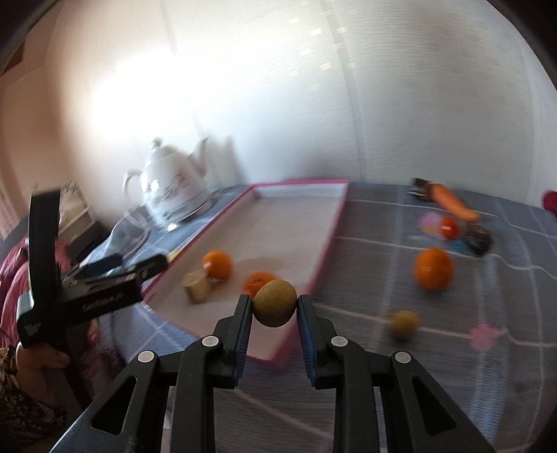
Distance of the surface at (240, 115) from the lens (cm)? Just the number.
41.4

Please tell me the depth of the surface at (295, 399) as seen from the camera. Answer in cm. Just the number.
12.3

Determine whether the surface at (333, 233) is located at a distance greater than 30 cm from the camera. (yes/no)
No.

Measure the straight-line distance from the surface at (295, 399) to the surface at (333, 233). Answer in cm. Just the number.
17.5

